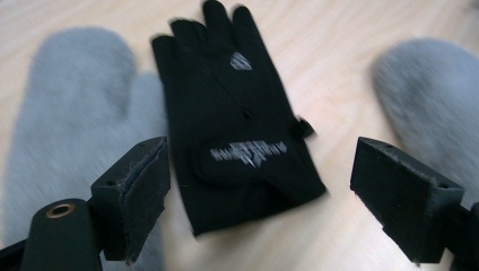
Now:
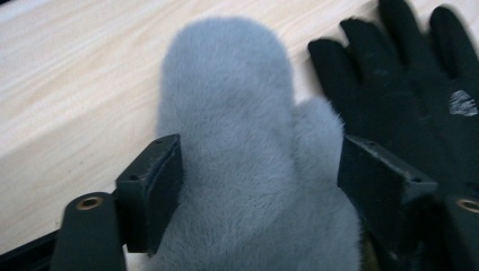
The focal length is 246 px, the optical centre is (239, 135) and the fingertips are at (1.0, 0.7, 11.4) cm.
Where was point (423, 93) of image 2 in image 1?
[212, 57]
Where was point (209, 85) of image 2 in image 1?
[63, 71]
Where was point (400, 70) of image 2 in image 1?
[201, 46]
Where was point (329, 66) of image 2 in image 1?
[160, 51]
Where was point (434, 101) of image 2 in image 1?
[218, 60]
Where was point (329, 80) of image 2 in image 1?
[160, 60]
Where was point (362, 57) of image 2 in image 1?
[177, 42]
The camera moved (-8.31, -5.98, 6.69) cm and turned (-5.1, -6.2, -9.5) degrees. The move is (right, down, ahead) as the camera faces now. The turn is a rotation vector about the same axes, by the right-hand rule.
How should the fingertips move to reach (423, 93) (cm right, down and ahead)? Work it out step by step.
In image 1: (212, 57)
Lens distortion: small
Without the rotation = (212, 57) rotated by (5.1, 6.2, 9.5) degrees = (254, 31)
Shift in x = 254 − 423 = -169 px
Pixels from centre = 254 − 239 = 15 px
Depth = (focal length × move right − pixels from centre × move ahead) / shift = (246 × (-8.31) − 15 × 6.69) / (-169) = (-2044.26 − 100.35) / (-169) = -2144.61 / (-169) = 12.7 cm
Right of the camera = (x − centre x) × depth / focal length = (423 − 239) × 12.7 / 246 = 9.5 cm
Down from the camera = (y − centre y) × depth / focal length = (93 − 135) × 12.7 / 246 = -2.2 cm
Offset = (right, down, depth) − fingertips = (9.5, -2.2, 12.7) − (1.0, 0.7, 11.4) = (8.5, -2.9, 1.3) cm
Between the fingers? no
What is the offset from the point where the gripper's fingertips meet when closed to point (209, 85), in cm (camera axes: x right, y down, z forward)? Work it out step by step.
In image 1: (63, 71)
Lens distortion: small
Without the rotation = (63, 71) rotated by (5.1, 6.2, 9.5) degrees = (110, 27)
Shift in x = 110 − 209 = -99 px
Pixels from centre = 110 − 239 = -129 px
Depth = (focal length × move right − pixels from centre × move ahead) / shift = (246 × (-8.31) − (-129) × 6.69) / (-99) = (-2044.26 − (-863.01)) / (-99) = -1181.25 / (-99) = 11.9 cm
Right of the camera = (x − centre x) × depth / focal length = (209 − 239) × 11.9 / 246 = -1.5 cm
Down from the camera = (y − centre y) × depth / focal length = (85 − 135) × 11.9 / 246 = -2.4 cm
Offset = (right, down, depth) − fingertips = (-1.5, -2.4, 11.9) − (1.0, 0.7, 11.4) = (-2.5, -3.1, 0.5) cm
Between the fingers? no
